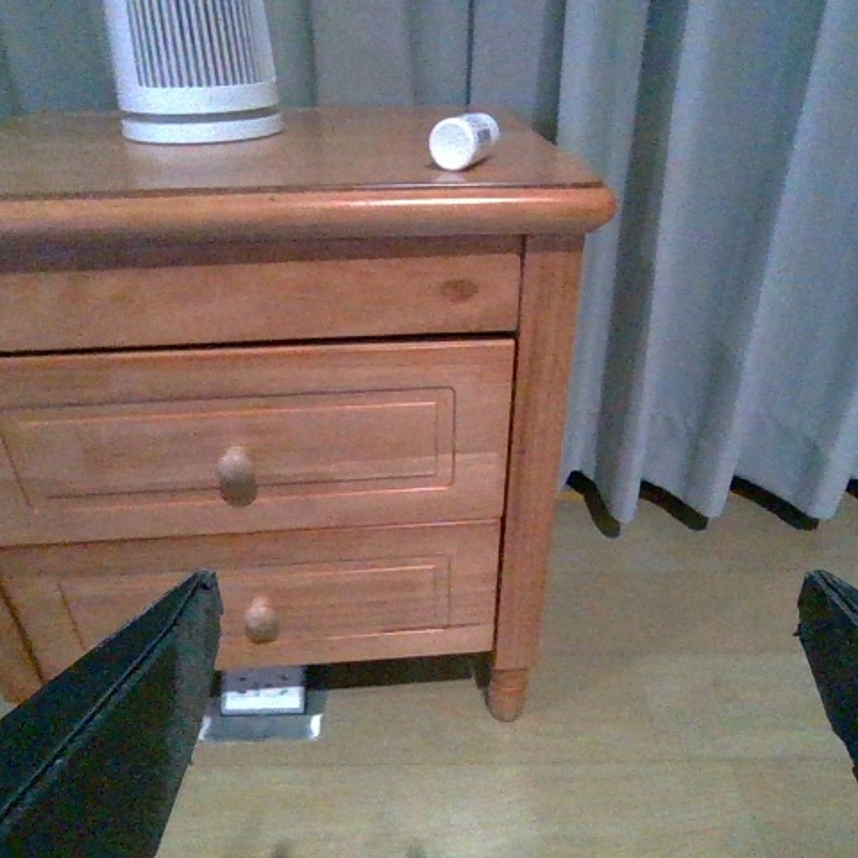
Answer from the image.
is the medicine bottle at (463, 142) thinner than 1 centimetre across no
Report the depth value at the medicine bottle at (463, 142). 0.428 metres
